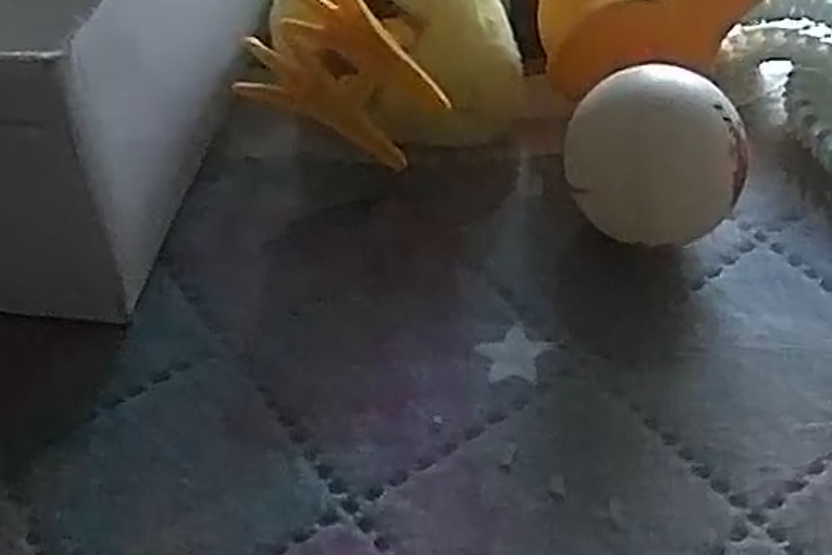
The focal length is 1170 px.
Prompt: Trimming the image upward from its lower edge, which of the cream ball near (656, 156) or the yellow plush toy near (396, 24) is the first to be trimmed off?
(A) the yellow plush toy
(B) the cream ball
Response: B

Prompt: Is the cream ball near (656, 156)'s pixel x-coordinate less than half the image width?
(A) no
(B) yes
Response: A

Prompt: If you nudge a selection box from the yellow plush toy near (396, 24) to the cream ball near (656, 156) on this image using arrow keys, do you press left or right?
(A) left
(B) right
Response: B

